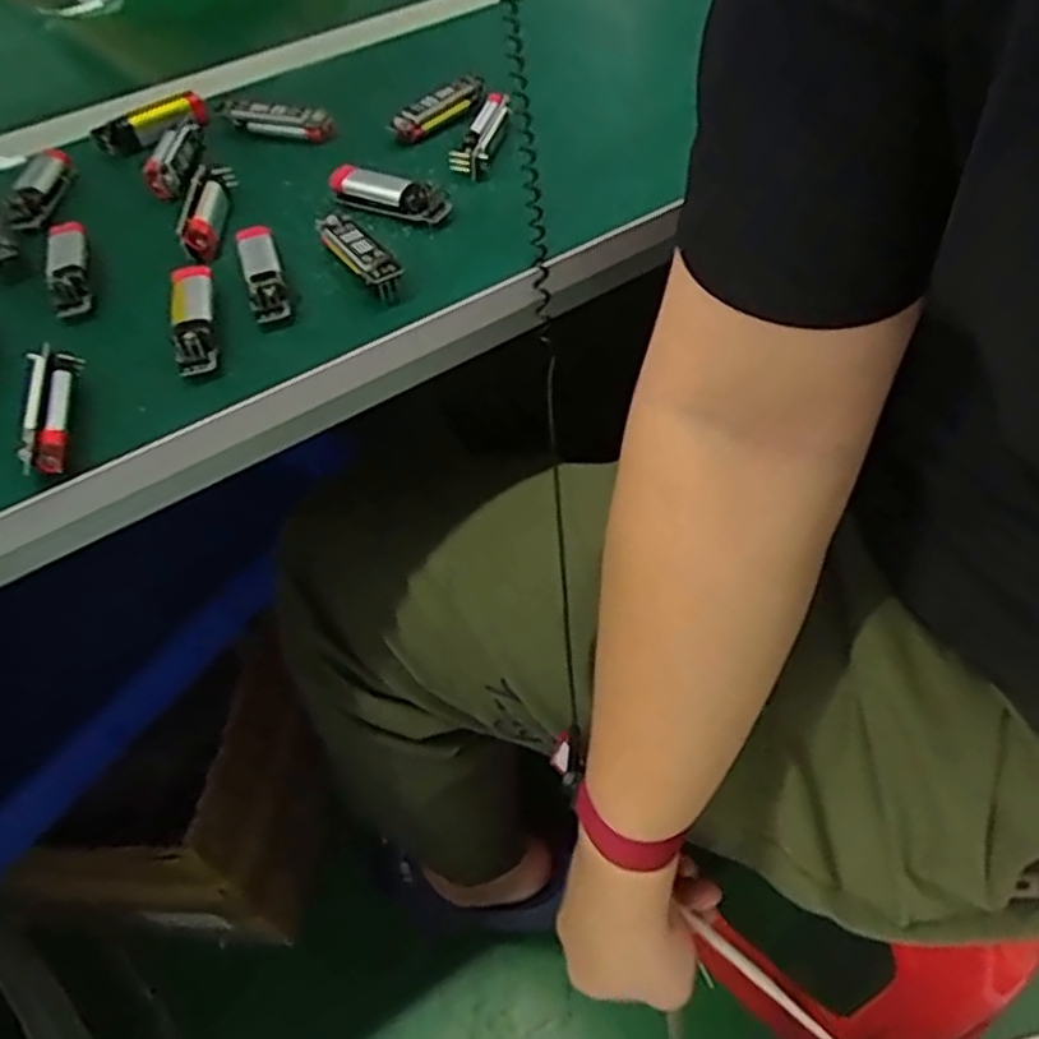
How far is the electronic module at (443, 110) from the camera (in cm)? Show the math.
Edges: (394, 134), (483, 82)
Actual size ~ 6.0 cm
Apparent size = sqrt((483 - 394)**2 + (134 - 82)**2) = 103 px
Focal length ~ 810 px
Distance from the camera = focal length * actual size / apparent size = 810 * 6.0 / 103 = 47.2 cm
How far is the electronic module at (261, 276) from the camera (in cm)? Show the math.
Edges: (249, 227), (278, 326)
Actual size ~ 4.7 cm
Apparent size = sqrt((278 - 249)**2 + (326 - 227)**2) = 103 px
Distance from the camera = focal length * actual size / apparent size = 810 * 4.7 / 103 = 37.0 cm
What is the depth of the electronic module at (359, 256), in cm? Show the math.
Edges: (318, 220), (397, 291)
Actual size ~ 5.0 cm
Apparent size = sqrt((397 - 318)**2 + (291 - 220)**2) = 106 px
Distance from the camera = focal length * actual size / apparent size = 810 * 5.0 / 106 = 38.2 cm
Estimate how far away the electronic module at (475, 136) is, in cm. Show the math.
Edges: (504, 93), (460, 175)
Actual size ~ 5.0 cm
Apparent size = sqrt((504 - 460)**2 + (175 - 93)**2) = 93 px
Distance from the camera = focal length * actual size / apparent size = 810 * 5.0 / 93 = 43.5 cm
